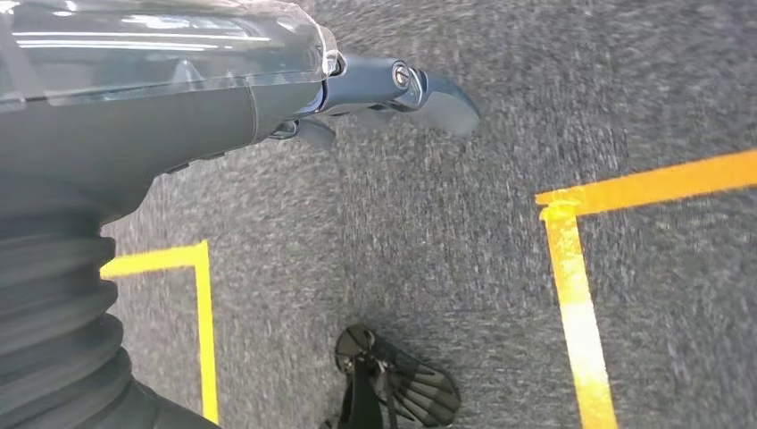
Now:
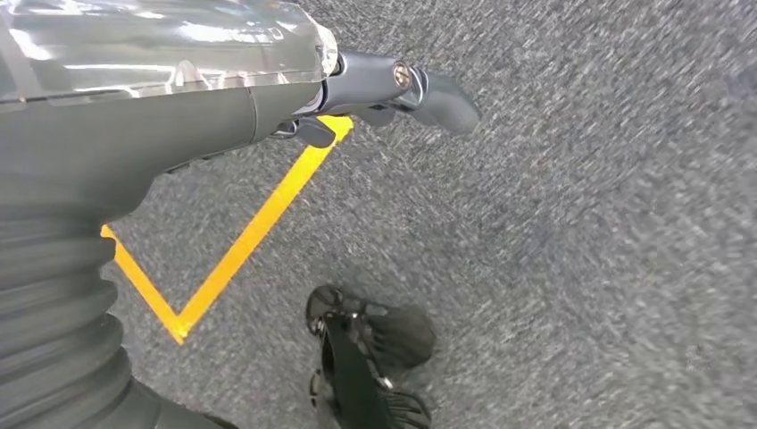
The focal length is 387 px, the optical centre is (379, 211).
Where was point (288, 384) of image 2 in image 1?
out of view
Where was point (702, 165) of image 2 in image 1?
out of view
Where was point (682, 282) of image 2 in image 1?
out of view
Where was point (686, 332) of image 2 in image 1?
out of view
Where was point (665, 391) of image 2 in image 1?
out of view
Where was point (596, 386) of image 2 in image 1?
out of view
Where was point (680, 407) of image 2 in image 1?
out of view
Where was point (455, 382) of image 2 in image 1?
out of view
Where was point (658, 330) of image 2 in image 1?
out of view
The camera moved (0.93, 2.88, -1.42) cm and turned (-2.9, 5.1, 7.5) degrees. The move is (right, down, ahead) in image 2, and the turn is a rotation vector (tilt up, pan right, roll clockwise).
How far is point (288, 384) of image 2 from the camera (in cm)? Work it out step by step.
Same point in image 1: out of view, so can't triangulate
Depth ~ 25.0 cm
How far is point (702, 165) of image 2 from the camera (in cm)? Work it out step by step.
Same point in image 1: out of view, so can't triangulate
Depth ~ 17.9 cm
